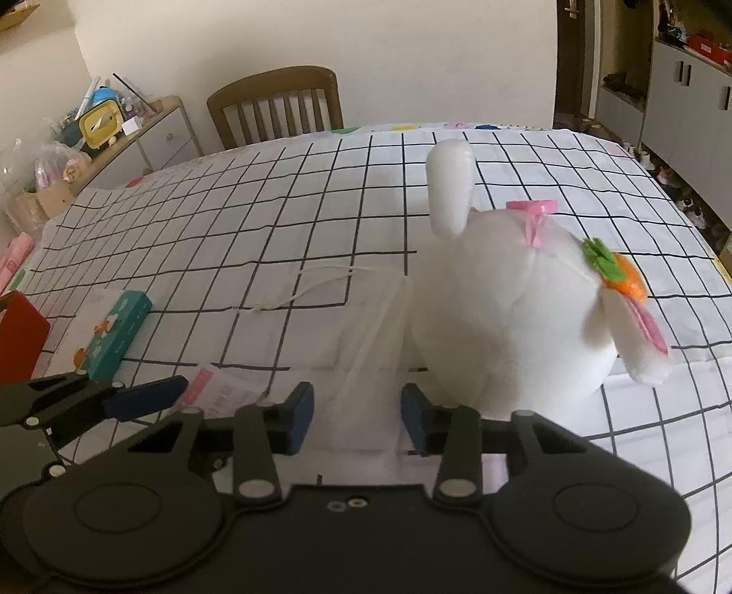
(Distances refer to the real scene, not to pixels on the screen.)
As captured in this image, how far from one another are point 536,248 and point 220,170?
41.5 cm

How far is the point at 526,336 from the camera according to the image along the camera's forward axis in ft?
0.35

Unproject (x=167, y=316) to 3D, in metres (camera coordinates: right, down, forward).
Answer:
(-0.152, 0.004, 0.238)

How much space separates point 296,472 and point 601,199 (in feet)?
1.09

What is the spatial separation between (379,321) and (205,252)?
0.591ft

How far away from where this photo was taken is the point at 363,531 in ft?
0.15

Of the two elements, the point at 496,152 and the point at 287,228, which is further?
the point at 496,152

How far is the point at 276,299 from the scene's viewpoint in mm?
228

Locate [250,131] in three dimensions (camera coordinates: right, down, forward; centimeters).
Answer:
(-36.3, -59.7, 97.5)

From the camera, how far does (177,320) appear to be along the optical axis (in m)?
0.23

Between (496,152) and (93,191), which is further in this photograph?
(93,191)

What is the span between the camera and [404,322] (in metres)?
0.20

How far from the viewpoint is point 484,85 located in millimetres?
854

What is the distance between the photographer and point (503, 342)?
0.11 metres

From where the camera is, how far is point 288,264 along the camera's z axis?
0.25m

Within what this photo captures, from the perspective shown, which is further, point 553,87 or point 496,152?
point 553,87

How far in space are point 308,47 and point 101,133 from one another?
26.62 inches

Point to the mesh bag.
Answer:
[366,352]
